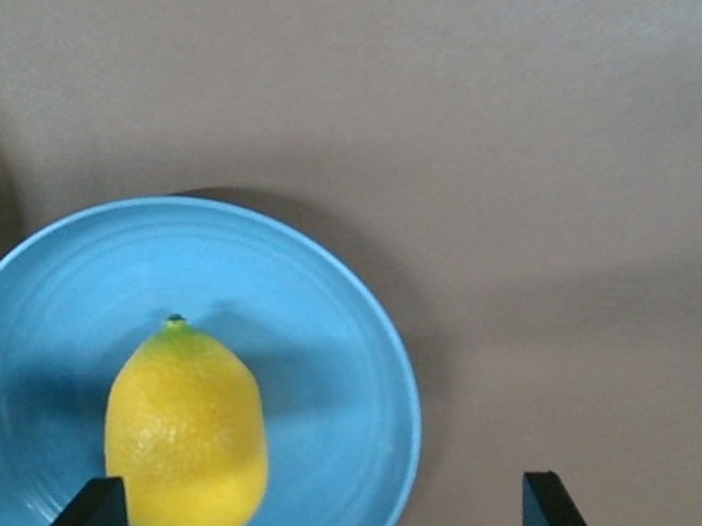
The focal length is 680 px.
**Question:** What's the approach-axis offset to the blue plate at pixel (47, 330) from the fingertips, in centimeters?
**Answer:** 11.8cm.

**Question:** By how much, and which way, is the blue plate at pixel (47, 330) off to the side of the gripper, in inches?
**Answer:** Roughly 4.8in left for the blue plate at pixel (47, 330).

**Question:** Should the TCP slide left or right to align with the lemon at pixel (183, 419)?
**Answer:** Easy: left.

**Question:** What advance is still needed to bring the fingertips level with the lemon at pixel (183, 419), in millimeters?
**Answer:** Still 76mm.

